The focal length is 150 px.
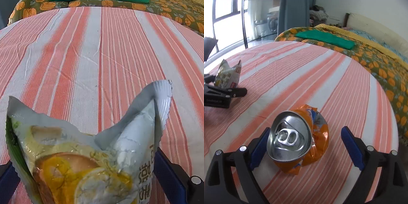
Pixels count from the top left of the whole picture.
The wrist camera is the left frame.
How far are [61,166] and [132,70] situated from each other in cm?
14.9

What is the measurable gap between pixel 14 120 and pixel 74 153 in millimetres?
35

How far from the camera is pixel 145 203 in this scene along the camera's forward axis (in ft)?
0.224

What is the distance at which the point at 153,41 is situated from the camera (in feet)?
0.774

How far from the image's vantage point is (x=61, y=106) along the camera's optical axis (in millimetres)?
136

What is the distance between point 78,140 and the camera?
0.067 metres

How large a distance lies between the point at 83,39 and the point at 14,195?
22.1 cm

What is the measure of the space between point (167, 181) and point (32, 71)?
180 millimetres

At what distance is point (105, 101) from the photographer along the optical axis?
0.144 meters

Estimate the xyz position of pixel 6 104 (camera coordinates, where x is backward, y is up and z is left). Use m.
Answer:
(-0.132, -0.001, 0.100)

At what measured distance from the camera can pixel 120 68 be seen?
0.580ft

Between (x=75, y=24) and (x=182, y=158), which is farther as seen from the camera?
(x=75, y=24)

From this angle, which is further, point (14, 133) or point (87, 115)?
point (87, 115)

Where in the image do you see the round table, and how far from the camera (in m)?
[90, 45], 0.206 m

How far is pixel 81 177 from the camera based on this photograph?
5.6 centimetres

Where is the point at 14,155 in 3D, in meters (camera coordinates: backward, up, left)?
(-0.059, -0.026, 0.043)

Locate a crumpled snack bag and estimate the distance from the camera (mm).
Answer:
[80, 170], 57 mm

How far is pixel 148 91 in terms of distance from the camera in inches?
3.19

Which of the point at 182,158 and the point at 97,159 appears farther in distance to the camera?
the point at 182,158
